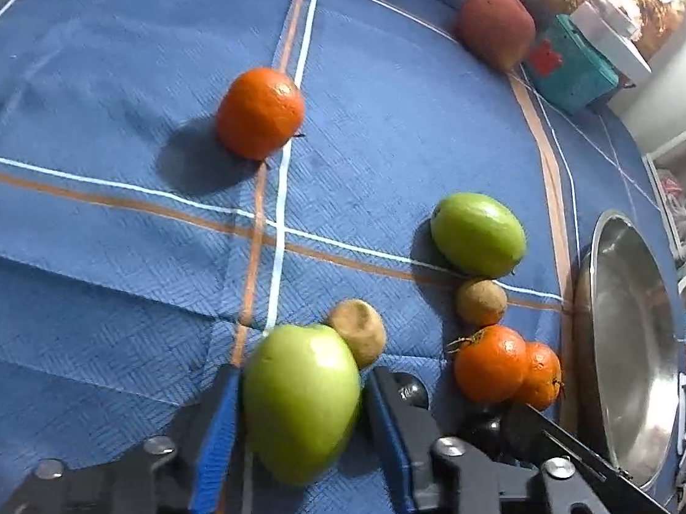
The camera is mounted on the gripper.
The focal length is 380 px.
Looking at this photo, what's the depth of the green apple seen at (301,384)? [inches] 4.1
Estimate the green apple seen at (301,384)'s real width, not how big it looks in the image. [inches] 1.4
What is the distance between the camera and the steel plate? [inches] 9.8
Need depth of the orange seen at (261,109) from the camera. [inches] 5.2
